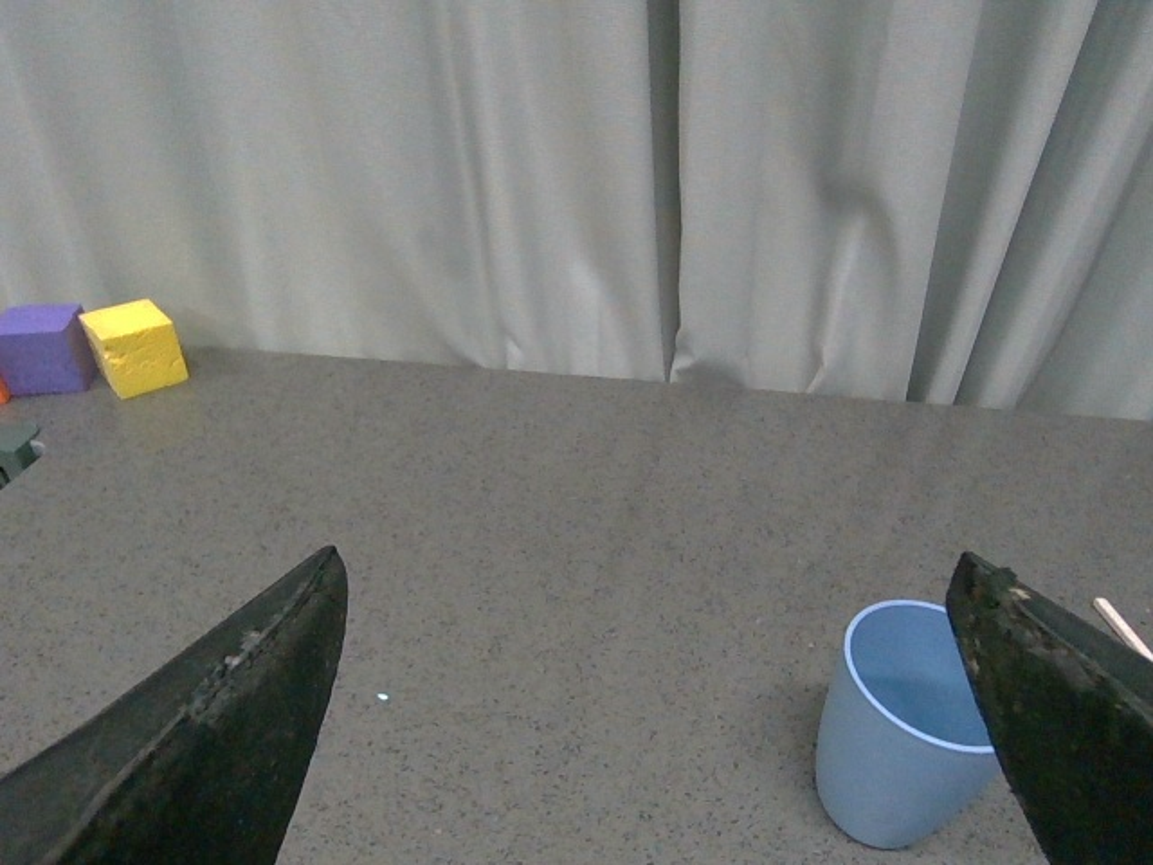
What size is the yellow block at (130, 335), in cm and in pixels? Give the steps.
Actual size ≈ 8.2 cm
Endpoints: (121, 305), (148, 391)
Apparent size = √((148 − 121)² + (391 − 305)²) = 90 px
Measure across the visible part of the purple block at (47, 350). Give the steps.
Actual size ≈ 7.9 cm
Endpoints: (47, 305), (47, 391)
Apparent size = 391 − 305 = 86 px
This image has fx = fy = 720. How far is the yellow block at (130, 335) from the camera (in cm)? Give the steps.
Depth = focal length × actual size / apparent size = 720 × 8.2 / 90 = 65.6 cm
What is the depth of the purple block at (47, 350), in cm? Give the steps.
Depth = focal length × actual size / apparent size = 720 × 7.9 / 86 = 66.1 cm
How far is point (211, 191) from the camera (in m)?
0.637
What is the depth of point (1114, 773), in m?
0.071
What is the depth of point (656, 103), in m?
0.580
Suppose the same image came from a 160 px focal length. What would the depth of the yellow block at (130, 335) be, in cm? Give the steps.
Depth = focal length × actual size / apparent size = 160 × 8.2 / 90 = 14.6 cm
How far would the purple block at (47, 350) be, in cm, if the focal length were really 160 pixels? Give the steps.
Depth = focal length × actual size / apparent size = 160 × 7.9 / 86 = 14.7 cm
